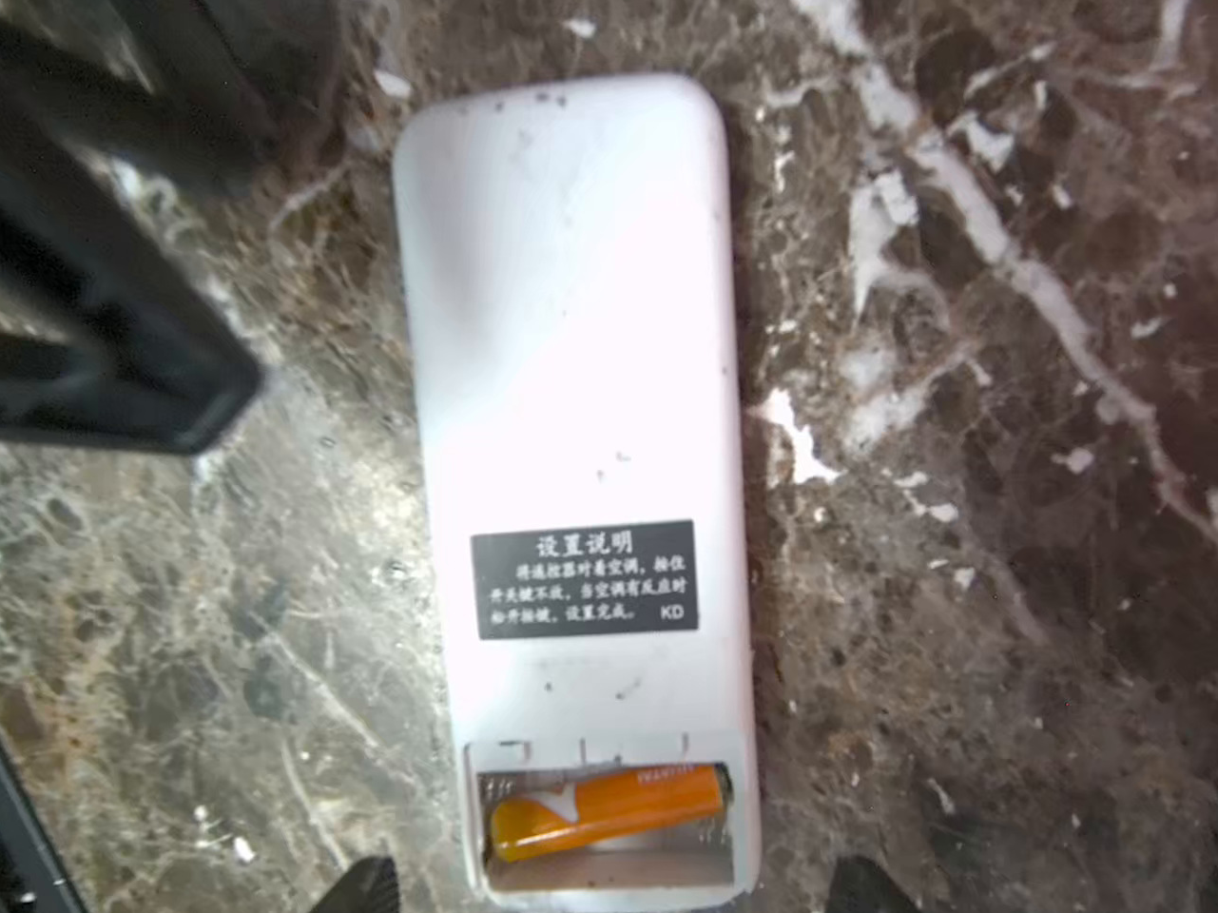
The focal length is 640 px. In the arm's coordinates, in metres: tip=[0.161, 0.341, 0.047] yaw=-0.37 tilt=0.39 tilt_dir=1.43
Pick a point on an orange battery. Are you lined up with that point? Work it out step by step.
Orange battery: pixel (625, 803)
Where the gripper would land: (610, 821)
Offset right in the picture ≈ 0.003 m
Offset up in the picture ≈ 0.003 m
Picture right, in the arm's axes = (cos(yaw), sin(yaw)) = (cos(-0.37), sin(-0.37)) = (0.932, -0.362)
Picture up, in the arm's axes = (-sin(yaw), cos(yaw)) = (0.362, 0.932)
Move = offset right × picture right + offset up × picture up = 0.003 × (0.932, -0.362) + 0.003 × (0.362, 0.932) = (0.004, 0.002) m
New position = tip + move = (0.161, 0.341) + (0.004, 0.002) = (0.165, 0.343) m
Distance to move = √(0.004² + 0.002²) = 0.004 m
Lined up (within 0.02 m)? 0.004 < 0.02, so yes
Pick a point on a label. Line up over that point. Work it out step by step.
Label: pixel (573, 581)
Where the gripper would land: (610, 821)
Offset right in the picture ≈ -0.005 m
Offset up in the picture ≈ 0.041 m
Picture right, in the arm's axes = (cos(yaw), sin(yaw)) = (cos(-0.37), sin(-0.37)) = (0.932, -0.362)
Picture up, in the arm's axes = (-sin(yaw), cos(yaw)) = (0.362, 0.932)
Move = offset right × picture right + offset up × picture up = -0.005 × (0.932, -0.362) + 0.041 × (0.362, 0.932) = (0.010, 0.040) m
New position = tip + move = (0.161, 0.341) + (0.010, 0.040) = (0.171, 0.381) m
Distance to move = √(0.010² + 0.040²) = 0.041 m
Lined up before the move (within 0.02 m)? 0.041 ≥ 0.02, so no
